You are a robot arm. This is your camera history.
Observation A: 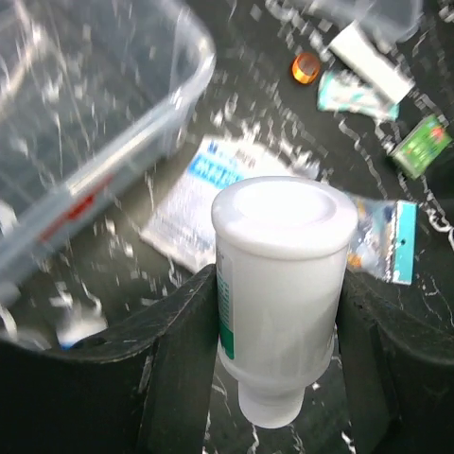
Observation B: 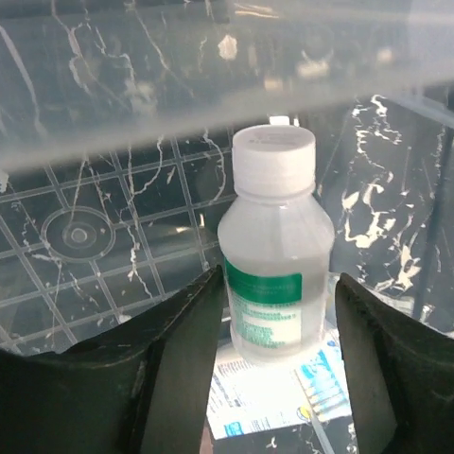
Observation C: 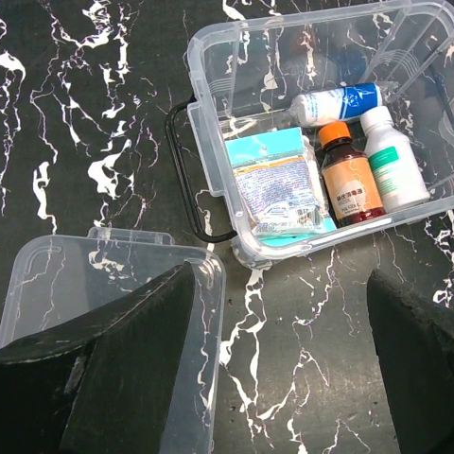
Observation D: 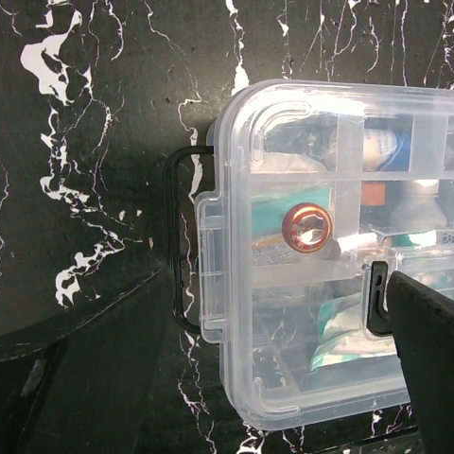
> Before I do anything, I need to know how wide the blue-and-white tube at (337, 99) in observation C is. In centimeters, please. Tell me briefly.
Edge to edge, the blue-and-white tube at (337, 99) in observation C spans 2.9 centimetres.
